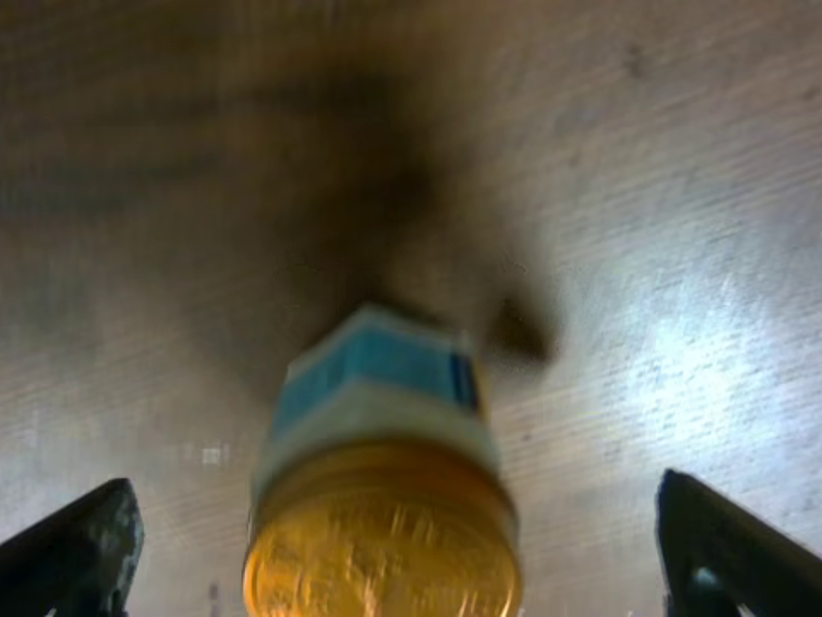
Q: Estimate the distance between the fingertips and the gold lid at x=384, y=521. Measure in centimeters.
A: The fingertips are 2.7 centimeters from the gold lid at x=384, y=521.
